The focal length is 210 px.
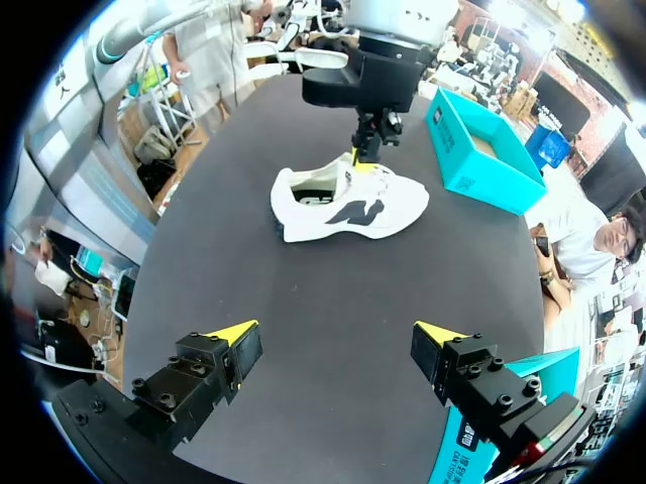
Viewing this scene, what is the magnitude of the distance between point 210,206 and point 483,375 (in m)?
0.472

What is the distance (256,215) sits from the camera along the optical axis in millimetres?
380

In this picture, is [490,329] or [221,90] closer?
[490,329]

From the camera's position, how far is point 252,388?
10.08 inches

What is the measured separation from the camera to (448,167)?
17.46 inches

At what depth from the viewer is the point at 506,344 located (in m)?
0.311

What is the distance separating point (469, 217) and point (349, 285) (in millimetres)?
338

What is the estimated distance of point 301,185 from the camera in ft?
1.098

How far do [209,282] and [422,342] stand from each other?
0.345 meters

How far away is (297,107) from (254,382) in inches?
28.05

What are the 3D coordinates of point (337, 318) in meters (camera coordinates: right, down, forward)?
(0.001, 0.109, 0.318)

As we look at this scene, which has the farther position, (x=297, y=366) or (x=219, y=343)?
(x=297, y=366)

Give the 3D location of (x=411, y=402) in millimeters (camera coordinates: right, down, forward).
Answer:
(122, 255, 265)

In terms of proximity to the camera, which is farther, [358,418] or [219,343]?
[358,418]

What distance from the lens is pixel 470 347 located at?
6.5 cm

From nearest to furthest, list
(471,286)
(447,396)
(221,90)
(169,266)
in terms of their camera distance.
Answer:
(447,396) < (169,266) < (471,286) < (221,90)

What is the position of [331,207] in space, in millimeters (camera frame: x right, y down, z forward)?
(-7, -59, 302)

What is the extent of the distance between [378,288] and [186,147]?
2.147 m

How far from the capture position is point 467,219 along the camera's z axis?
428mm

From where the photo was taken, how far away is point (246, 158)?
0.441m

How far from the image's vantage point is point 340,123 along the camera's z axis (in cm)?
52.7

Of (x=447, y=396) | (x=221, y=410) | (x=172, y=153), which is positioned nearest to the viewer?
(x=447, y=396)

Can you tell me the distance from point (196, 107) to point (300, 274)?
3.621 ft
